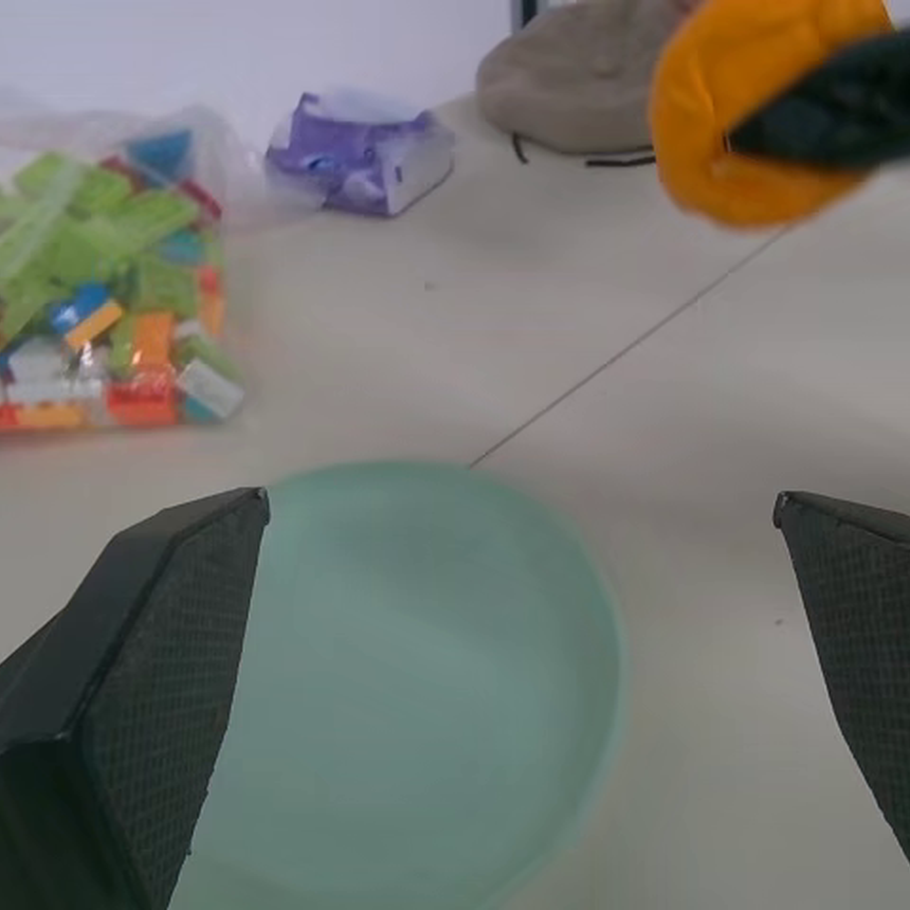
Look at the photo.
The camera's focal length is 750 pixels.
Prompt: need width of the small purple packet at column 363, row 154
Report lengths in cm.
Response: around 13.6 centimeters

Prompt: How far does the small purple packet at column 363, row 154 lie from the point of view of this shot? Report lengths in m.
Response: around 0.557 meters

